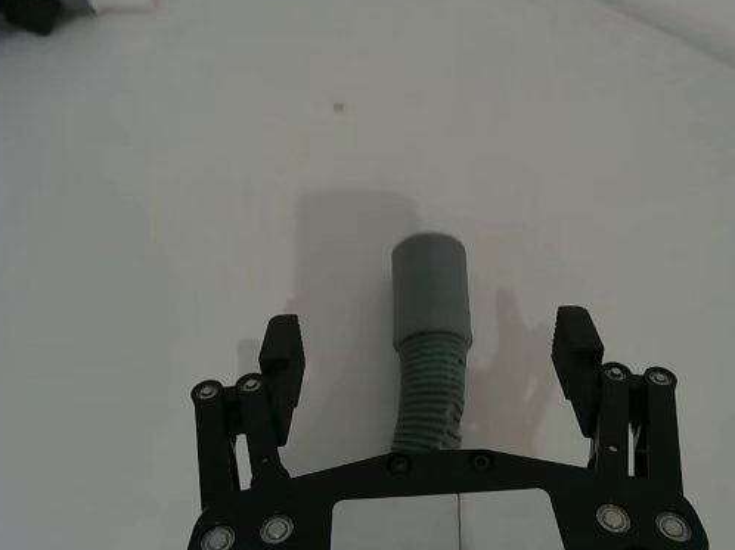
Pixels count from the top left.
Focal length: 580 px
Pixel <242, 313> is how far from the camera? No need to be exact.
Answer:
Close to 25 centimeters.
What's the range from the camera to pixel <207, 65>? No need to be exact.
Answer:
The depth is 34 centimeters.
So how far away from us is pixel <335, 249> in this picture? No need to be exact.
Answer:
I'd say 27 centimeters.
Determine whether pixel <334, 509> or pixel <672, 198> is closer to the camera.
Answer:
It's pixel <334, 509>.
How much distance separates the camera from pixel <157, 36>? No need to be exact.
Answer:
Somewhere near 35 centimeters.
